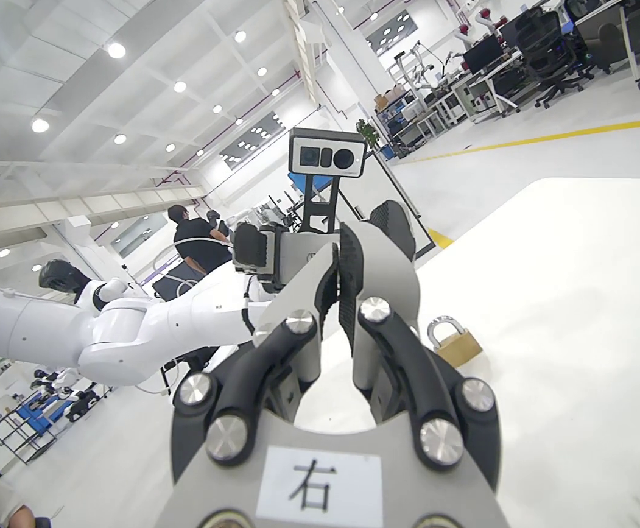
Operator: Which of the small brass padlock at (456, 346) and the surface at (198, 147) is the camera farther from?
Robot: The surface at (198, 147) is the farther one.
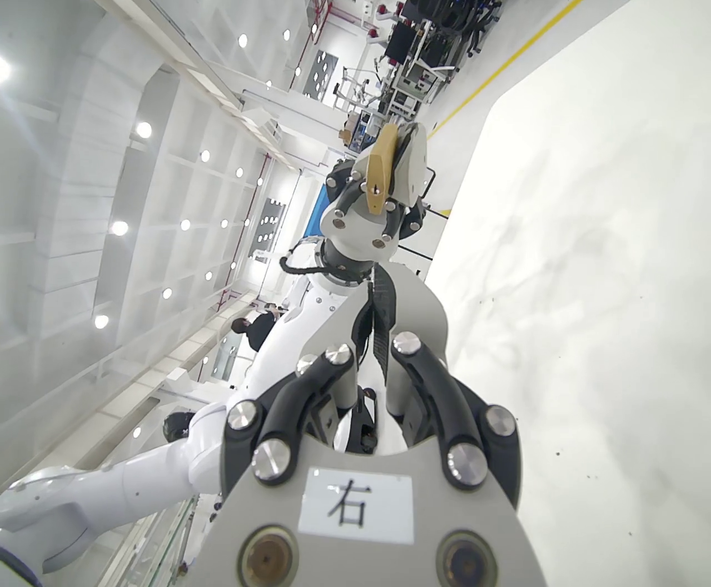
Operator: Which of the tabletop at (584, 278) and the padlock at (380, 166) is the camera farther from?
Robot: The tabletop is the farther one.
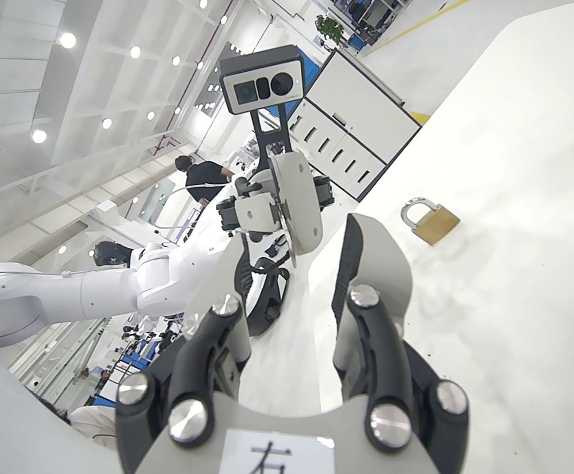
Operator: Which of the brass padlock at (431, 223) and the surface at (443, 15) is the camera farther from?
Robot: The surface at (443, 15) is the farther one.
